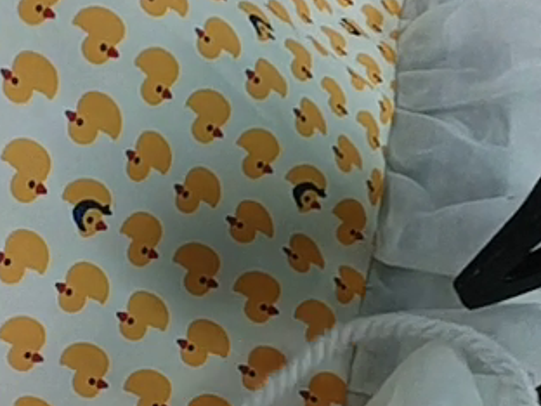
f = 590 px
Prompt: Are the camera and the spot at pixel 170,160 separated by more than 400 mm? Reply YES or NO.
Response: NO

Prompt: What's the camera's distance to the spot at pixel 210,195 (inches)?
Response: 7.6 in

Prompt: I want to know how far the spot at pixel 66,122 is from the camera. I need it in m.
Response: 0.158 m

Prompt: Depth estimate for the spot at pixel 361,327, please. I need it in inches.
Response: 7.7 in

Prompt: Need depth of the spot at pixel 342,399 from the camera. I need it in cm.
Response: 19.0 cm

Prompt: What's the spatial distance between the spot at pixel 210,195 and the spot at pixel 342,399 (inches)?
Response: 3.2 in

